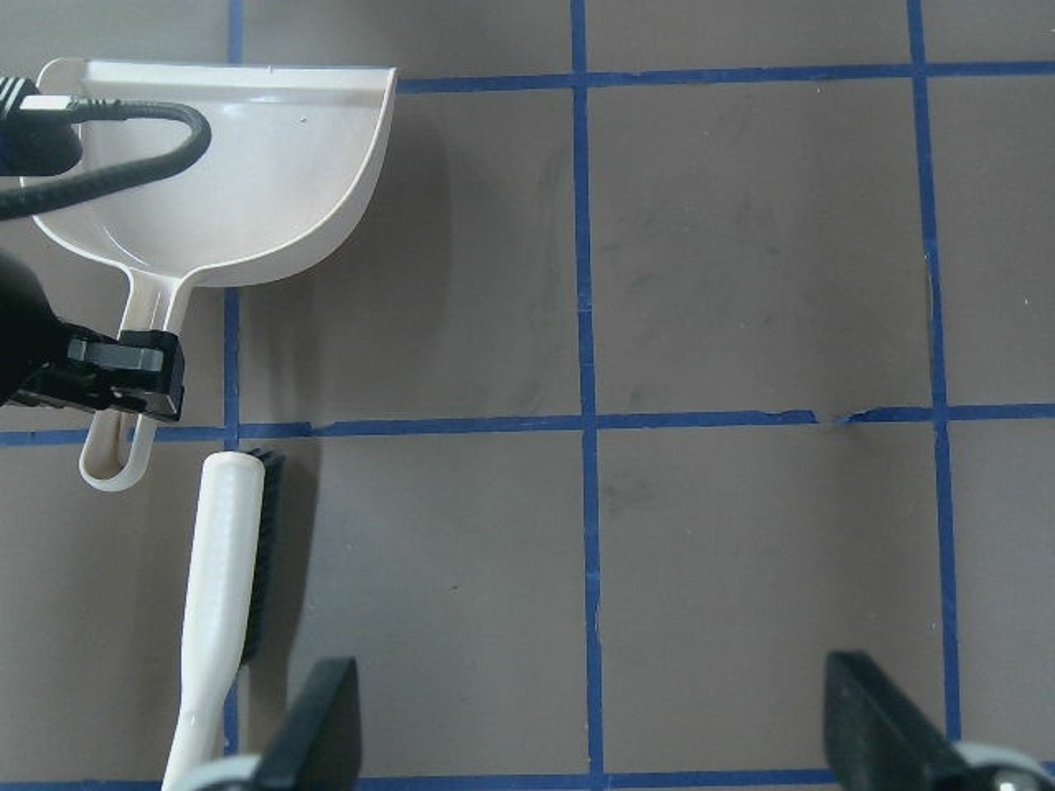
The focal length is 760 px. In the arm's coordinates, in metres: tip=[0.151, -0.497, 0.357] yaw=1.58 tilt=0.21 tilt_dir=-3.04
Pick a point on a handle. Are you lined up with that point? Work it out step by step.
Handle: at (111, 465)
Spot straight below the gripper: (562, 541)
Gap right in the picture ≈ -0.250 m
Gap up in the picture ≈ 0.053 m
Picture right, in the arm's axes = (cos(yaw), sin(yaw)) = (cos(1.58), sin(1.58)) = (-0.009, 1.000)
Picture up, in the arm's axes = (-sin(yaw), cos(yaw)) = (-1.000, -0.009)
Move = gap right × picture right + gap up × picture up = -0.250 × (-0.009, 1.000) + 0.053 × (-1.000, -0.009) = (-0.051, -0.250) m
Goal = tip + move = (0.151, -0.497) + (-0.051, -0.250) = (0.100, -0.747) m
Length of the move = √((-0.051)² + (-0.250)²) = 0.255 m
Lined up (within 0.02 m)? 0.255 ≥ 0.02, so no
